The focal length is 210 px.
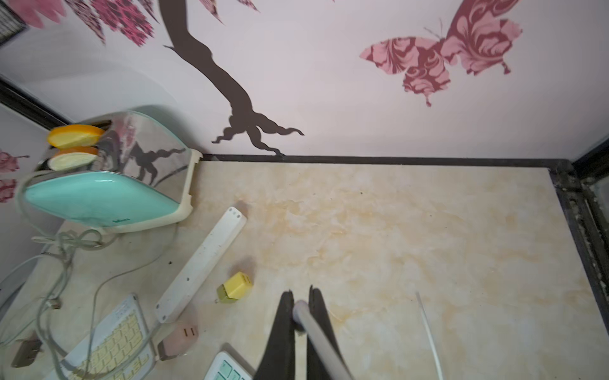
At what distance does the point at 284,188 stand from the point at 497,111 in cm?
39.2

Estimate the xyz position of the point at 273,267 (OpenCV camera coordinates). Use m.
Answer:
(-0.045, 0.150, 0.406)

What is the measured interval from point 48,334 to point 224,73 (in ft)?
2.09

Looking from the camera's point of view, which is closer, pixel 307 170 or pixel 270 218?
pixel 270 218

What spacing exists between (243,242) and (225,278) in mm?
71

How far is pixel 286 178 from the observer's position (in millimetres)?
488

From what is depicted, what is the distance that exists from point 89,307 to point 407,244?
26.10 inches

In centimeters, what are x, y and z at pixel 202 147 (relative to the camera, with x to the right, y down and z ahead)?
(-26.3, -9.2, 59.4)

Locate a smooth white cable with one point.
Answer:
[316, 332]

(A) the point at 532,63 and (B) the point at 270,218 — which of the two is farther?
(B) the point at 270,218

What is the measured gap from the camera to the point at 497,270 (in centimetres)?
31.8

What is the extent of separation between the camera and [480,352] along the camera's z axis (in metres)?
0.28

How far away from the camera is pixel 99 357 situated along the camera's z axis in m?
0.40

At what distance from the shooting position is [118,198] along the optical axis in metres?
0.40

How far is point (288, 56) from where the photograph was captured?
339 millimetres

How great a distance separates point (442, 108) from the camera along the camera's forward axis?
35.5 centimetres

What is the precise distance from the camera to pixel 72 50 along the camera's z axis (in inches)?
16.10

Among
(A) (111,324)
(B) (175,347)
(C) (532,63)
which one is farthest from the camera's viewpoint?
(A) (111,324)
